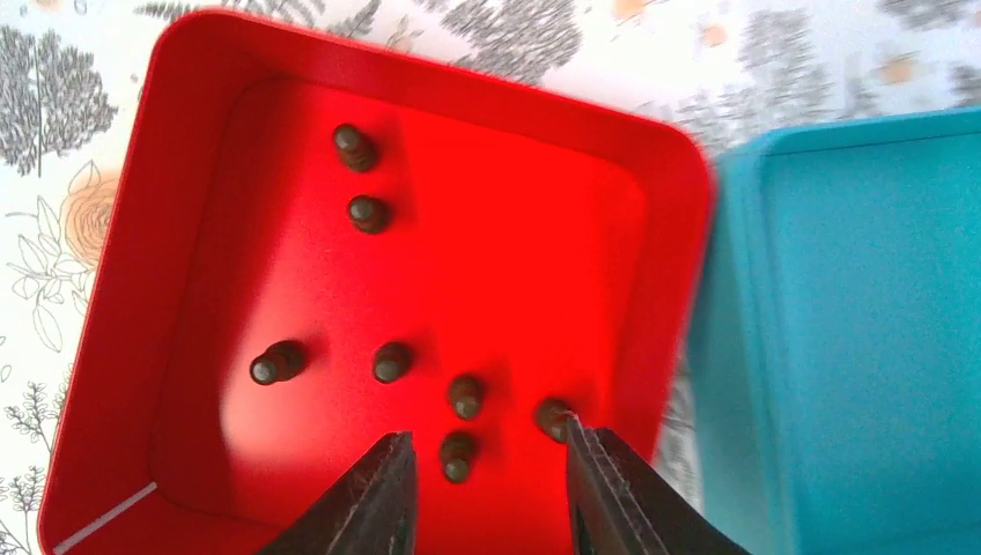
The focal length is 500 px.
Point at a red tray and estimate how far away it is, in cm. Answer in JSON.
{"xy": [525, 274], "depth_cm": 21.4}
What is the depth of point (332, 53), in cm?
17.1
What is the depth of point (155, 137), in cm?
16.1
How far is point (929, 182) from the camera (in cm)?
23.1
